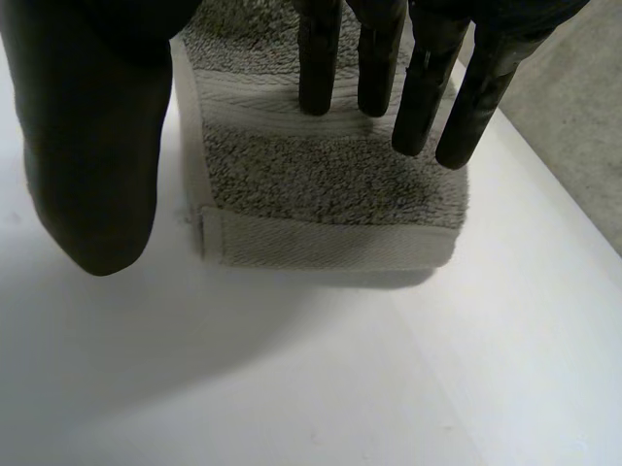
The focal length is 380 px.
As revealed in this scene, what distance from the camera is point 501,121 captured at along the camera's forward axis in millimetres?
585

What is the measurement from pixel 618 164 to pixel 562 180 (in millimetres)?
69

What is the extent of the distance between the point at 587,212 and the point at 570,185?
0.04 m

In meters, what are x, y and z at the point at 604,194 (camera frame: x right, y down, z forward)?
(0.424, -0.050, 0.542)

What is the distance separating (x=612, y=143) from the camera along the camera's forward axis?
52.9 centimetres

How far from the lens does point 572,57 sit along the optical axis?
551 millimetres

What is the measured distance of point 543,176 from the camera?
537 millimetres

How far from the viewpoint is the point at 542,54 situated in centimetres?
57.6

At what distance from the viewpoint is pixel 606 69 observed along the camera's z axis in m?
0.53

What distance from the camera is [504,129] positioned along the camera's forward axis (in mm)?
569

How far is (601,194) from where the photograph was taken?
0.54 m

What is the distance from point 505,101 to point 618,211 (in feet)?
0.76

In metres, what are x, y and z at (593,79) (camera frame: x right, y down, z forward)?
(0.405, -0.214, 0.537)
